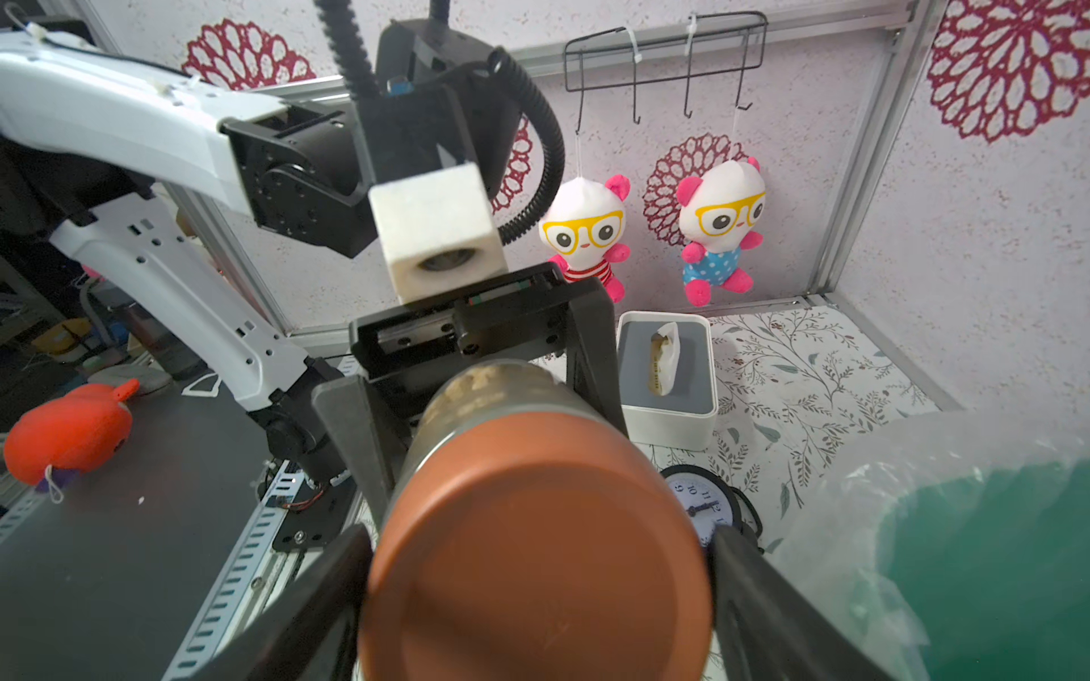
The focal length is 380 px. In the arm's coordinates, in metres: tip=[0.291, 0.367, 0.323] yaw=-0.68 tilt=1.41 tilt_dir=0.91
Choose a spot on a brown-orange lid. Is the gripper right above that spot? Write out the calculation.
Brown-orange lid: pixel (531, 548)
Spot straight below the gripper: (543, 550)
Offset right in the picture ≈ -0.001 m
Offset up in the picture ≈ -0.008 m
Picture right, in the arm's axes = (cos(yaw), sin(yaw)) = (cos(-0.68), sin(-0.68)) = (0.778, -0.629)
Picture up, in the arm's axes = (-sin(yaw), cos(yaw)) = (0.629, 0.778)
Move = offset right × picture right + offset up × picture up = -0.001 × (0.778, -0.629) + (-0.008) × (0.629, 0.778) = (-0.006, -0.006) m
Goal = tip + move = (0.291, 0.367) + (-0.006, -0.006) = (0.285, 0.361) m
Distance to move = √((-0.006)² + (-0.006)²) = 0.008 m
Lined up (within 0.02 m)? 0.008 < 0.02, so yes
